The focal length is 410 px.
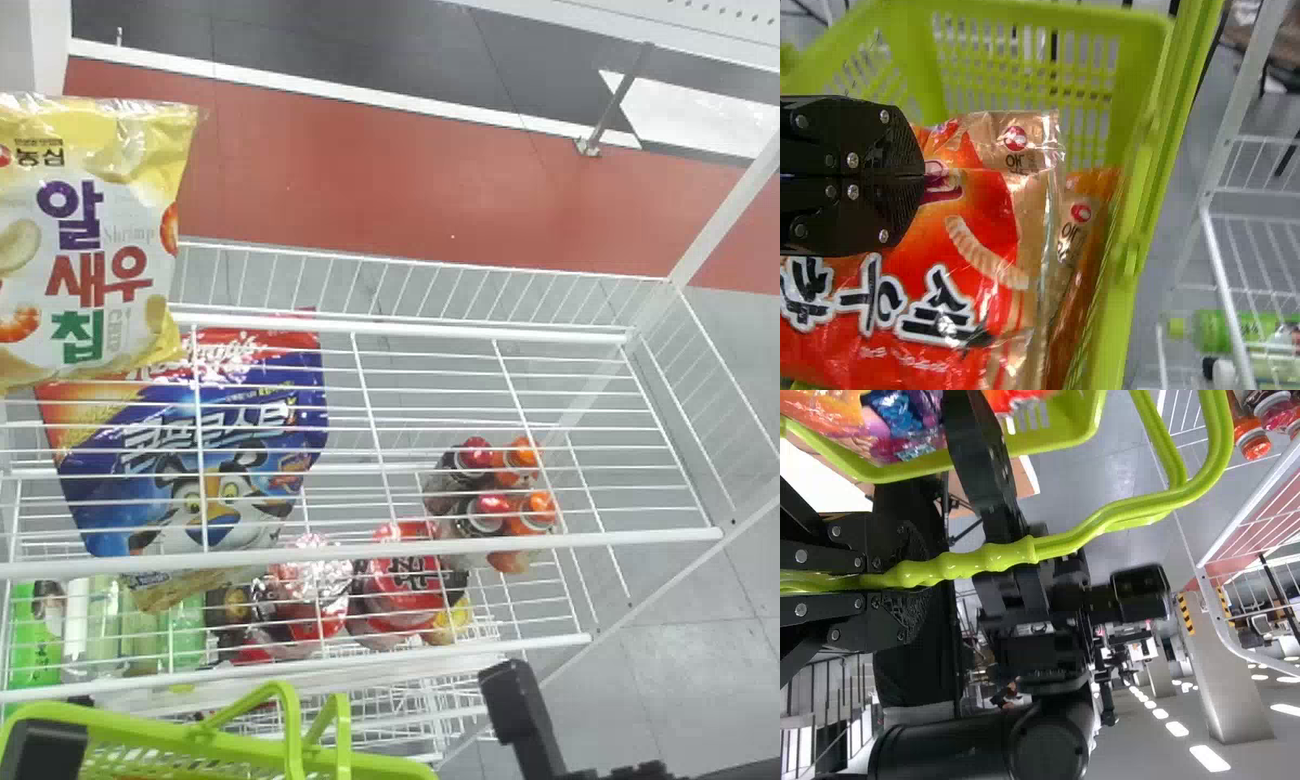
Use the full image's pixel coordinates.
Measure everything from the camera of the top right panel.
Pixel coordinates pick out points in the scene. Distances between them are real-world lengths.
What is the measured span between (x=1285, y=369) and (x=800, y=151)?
633 millimetres

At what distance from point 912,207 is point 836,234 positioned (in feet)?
0.140

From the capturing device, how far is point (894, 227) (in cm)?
15.5

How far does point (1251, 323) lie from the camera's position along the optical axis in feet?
2.009

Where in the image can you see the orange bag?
(881, 354)

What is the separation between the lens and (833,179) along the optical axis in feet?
0.410

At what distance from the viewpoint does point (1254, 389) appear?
346mm

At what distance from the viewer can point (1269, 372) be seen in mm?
543

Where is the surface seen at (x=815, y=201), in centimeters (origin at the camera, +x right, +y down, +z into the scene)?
(-6.2, 0.2, 11.6)

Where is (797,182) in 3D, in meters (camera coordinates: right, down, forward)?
(-0.063, -0.004, 0.110)

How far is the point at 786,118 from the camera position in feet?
0.352

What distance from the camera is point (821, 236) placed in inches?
4.76

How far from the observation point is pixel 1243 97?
40.7cm

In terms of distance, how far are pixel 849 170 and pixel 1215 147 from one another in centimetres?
41.4

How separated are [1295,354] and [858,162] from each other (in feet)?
2.100
